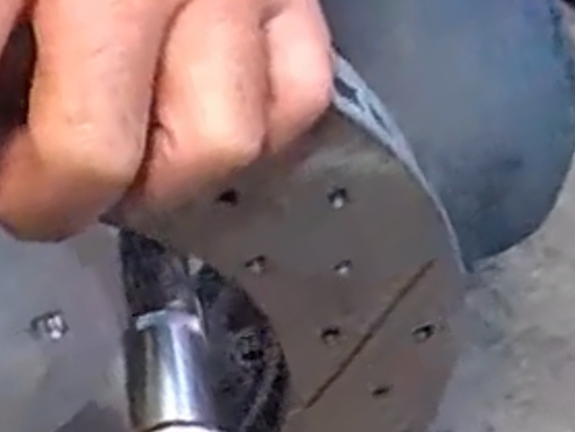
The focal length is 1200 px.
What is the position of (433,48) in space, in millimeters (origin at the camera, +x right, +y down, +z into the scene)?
(52, -59, 432)

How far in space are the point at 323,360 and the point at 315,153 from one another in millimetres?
97

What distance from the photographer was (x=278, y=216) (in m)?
0.330

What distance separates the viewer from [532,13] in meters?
0.476

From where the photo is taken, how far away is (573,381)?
62.4cm

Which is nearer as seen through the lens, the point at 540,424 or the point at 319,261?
the point at 319,261

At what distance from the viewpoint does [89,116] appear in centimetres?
23.3

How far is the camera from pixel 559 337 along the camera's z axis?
2.102 feet

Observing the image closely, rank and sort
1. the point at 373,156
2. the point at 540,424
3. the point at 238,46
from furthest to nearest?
1. the point at 540,424
2. the point at 373,156
3. the point at 238,46

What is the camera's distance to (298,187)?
0.323m

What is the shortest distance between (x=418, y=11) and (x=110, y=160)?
0.224 metres

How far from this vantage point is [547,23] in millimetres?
479

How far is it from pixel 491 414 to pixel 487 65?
0.730 feet

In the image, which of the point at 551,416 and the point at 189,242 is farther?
the point at 551,416

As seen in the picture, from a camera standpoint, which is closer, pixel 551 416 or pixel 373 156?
pixel 373 156

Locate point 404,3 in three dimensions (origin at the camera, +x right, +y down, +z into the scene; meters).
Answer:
(0.041, -0.076, 0.434)

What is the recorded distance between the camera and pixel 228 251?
33.4cm

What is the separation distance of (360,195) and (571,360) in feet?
1.096

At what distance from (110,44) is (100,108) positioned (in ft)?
0.045

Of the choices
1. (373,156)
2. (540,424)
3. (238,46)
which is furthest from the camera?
(540,424)

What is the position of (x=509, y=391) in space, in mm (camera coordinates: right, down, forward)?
(112, 89, 614)

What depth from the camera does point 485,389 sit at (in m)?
0.612

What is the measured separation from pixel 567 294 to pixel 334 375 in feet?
0.965
